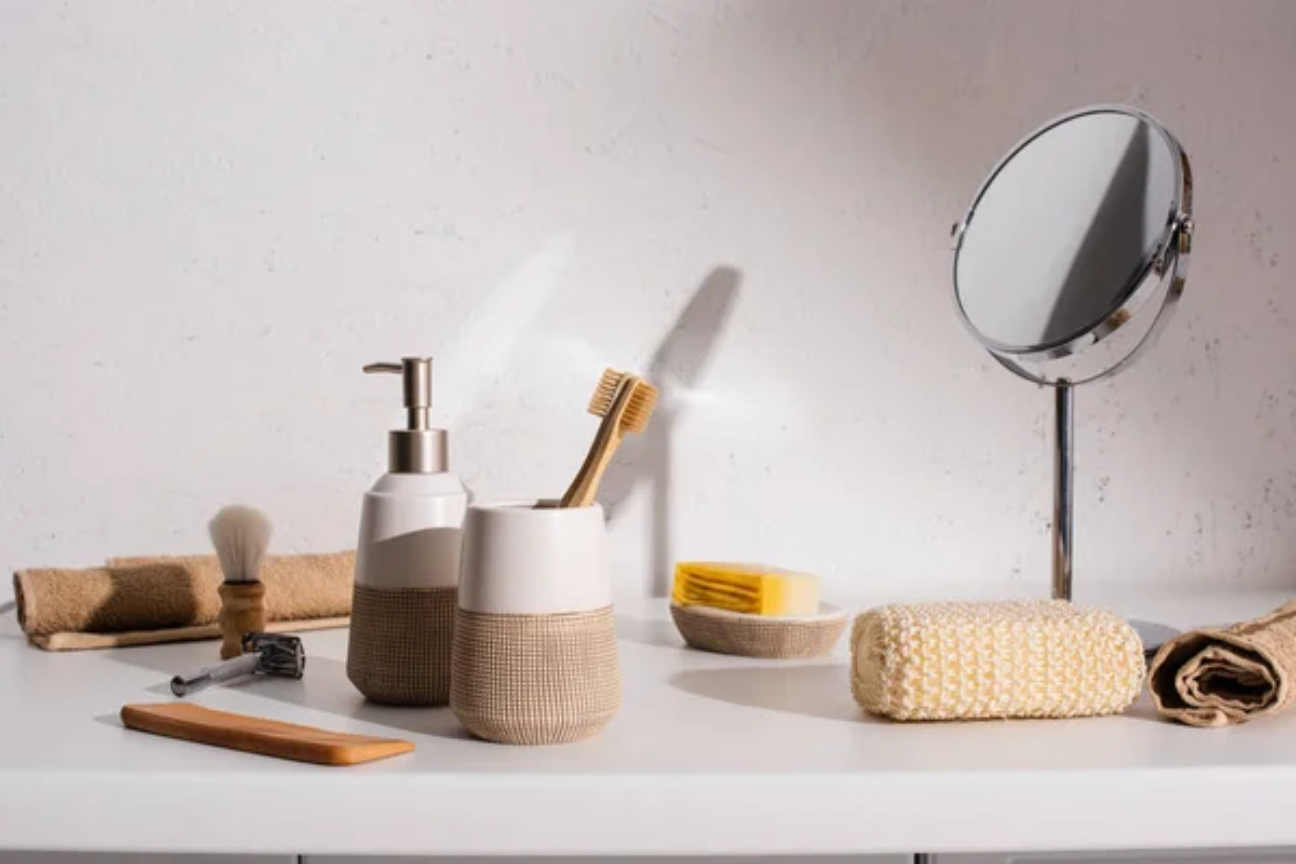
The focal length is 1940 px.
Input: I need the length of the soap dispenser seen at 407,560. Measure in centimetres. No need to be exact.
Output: 17 cm
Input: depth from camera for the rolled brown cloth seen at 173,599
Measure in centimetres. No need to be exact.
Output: 115 cm
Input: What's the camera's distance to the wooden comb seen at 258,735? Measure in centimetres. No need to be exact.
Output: 86 cm
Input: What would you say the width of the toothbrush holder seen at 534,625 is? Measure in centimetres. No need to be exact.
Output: 7 cm
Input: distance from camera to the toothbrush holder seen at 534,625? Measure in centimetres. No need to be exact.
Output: 86 cm
